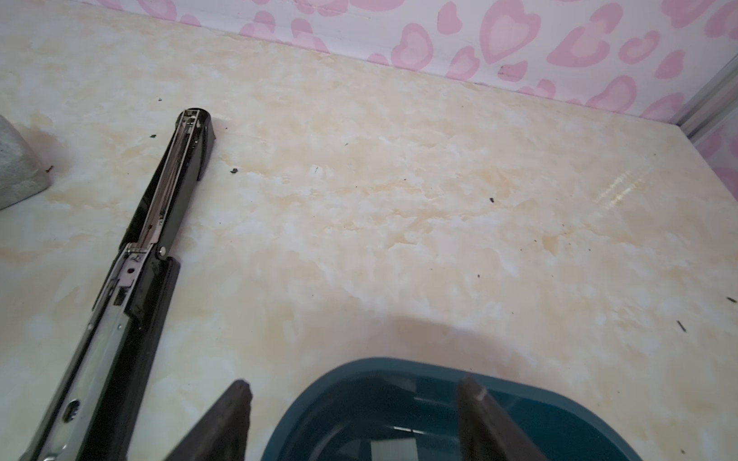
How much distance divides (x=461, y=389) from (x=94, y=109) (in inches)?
15.40

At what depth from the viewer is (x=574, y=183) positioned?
33.8cm

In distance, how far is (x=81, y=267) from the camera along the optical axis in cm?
20.2

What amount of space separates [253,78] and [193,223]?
0.670ft

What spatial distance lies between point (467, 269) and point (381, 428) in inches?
5.12

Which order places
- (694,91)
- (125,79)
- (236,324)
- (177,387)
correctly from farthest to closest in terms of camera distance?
(694,91)
(125,79)
(236,324)
(177,387)

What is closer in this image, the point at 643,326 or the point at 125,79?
the point at 643,326

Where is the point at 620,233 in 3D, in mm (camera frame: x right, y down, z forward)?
(240, 2, 306)

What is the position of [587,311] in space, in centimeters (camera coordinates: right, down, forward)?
(17.1, 5.9, 25.1)

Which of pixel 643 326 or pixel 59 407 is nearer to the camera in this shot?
pixel 59 407

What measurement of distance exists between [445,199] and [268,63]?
27.7 cm

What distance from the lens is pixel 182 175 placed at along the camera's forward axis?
0.745 ft

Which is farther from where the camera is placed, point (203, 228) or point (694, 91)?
point (694, 91)

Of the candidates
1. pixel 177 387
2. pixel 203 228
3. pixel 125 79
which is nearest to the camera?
pixel 177 387

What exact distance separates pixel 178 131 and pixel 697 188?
0.547 metres

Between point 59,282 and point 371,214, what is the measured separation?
0.228 metres

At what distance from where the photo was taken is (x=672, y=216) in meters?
0.332

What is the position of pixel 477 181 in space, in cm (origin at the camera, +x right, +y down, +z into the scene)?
(11.0, -4.7, 31.6)

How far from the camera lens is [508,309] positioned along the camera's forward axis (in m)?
0.241

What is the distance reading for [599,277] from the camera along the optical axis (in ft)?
0.893

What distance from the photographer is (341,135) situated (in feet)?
1.057

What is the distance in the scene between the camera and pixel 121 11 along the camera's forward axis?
397mm

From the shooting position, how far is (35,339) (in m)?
0.174
